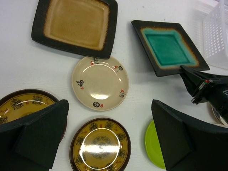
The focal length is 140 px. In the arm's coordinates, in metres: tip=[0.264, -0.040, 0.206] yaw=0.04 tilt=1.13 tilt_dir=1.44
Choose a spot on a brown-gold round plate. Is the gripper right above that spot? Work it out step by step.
Brown-gold round plate: at (100, 145)
Going straight down, the gripper lands at: (84, 111)
Gap right in the image ≈ 0.041 m
Gap up in the image ≈ -0.084 m
Image right, in the arm's axes = (cos(yaw), sin(yaw)) = (cos(0.04), sin(0.04)) = (0.999, 0.040)
Image up, in the arm's axes = (-sin(yaw), cos(yaw)) = (-0.040, 0.999)
Move = gap right × image right + gap up × image up = 0.041 × (0.999, 0.040) + (-0.084) × (-0.040, 0.999) = (0.044, -0.082) m
New position = tip + move = (0.264, -0.040) + (0.044, -0.082) = (0.308, -0.122) m
Distance to move = √(0.044² + (-0.082)²) = 0.093 m
Lined up (within 0.02 m)? 0.093 ≥ 0.02, so no
